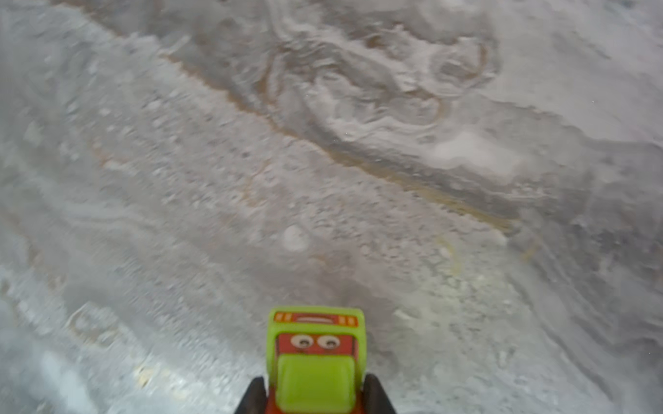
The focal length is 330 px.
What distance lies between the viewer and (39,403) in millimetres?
134

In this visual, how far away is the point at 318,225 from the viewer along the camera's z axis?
0.453 ft

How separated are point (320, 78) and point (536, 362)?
0.139 meters

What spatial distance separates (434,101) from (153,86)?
122 millimetres

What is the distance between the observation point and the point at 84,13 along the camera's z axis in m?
0.141

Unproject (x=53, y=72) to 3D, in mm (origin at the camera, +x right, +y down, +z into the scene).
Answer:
(-126, -57, 140)

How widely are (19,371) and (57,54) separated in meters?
0.133

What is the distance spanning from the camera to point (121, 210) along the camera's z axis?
0.138 metres

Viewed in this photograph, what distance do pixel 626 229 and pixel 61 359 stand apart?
0.791 feet

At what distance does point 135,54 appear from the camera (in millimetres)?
141

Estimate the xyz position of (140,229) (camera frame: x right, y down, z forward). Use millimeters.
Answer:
(-83, 9, 137)

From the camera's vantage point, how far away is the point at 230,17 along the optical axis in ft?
0.465

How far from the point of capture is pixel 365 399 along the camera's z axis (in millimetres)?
88

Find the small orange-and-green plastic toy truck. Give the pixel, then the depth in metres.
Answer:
[315,362], 0.083 metres

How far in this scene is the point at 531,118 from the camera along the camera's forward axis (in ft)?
0.462
